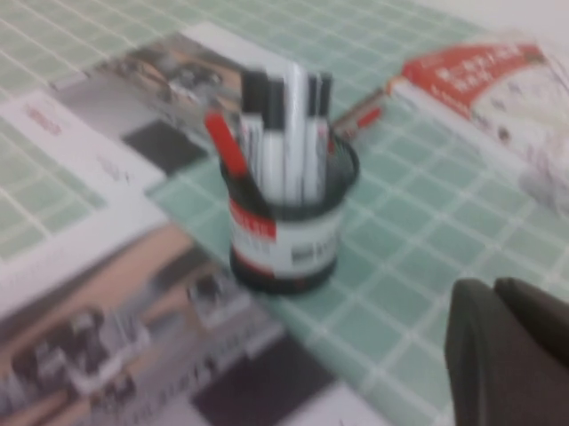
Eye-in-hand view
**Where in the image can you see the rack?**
I can't tell, because I don't see any rack.

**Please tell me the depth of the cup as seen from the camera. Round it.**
About 0.36 metres.

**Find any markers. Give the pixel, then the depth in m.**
(288, 134), 0.33 metres

